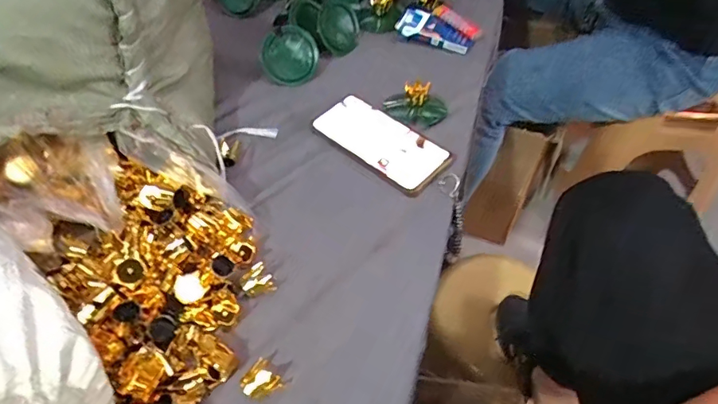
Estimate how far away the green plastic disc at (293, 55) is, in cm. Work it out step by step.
Edges: (289, 24), (289, 86)
Physical size parallel to the image plane ≈ 8.4 cm
Size in pixels = 86 - 24 = 62 px
Focal length ≈ 480 px
Distance from the camera = focal length * physical size / size in pixels = 480 * 8.4 / 62 = 65.0 cm
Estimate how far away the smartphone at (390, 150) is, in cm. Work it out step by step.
Edges: (332, 106), (435, 177)
Physical size parallel to the image plane ≈ 14.6 cm
Size in pixels = sqrt((435 - 332)^2 + (177 - 106)^2) = 125 px
Distance from the camera = focal length * physical size / size in pixels = 480 * 14.6 / 125 = 56.1 cm
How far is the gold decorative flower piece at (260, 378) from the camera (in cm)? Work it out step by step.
Edges: (242, 392), (277, 368)
Physical size parallel to the image plane ≈ 3.4 cm
Size in pixels = sqrt((277 - 242)^2 + (392 - 368)^2) = 42 px
Distance from the camera = focal length * physical size / size in pixels = 480 * 3.4 / 42 = 38.9 cm
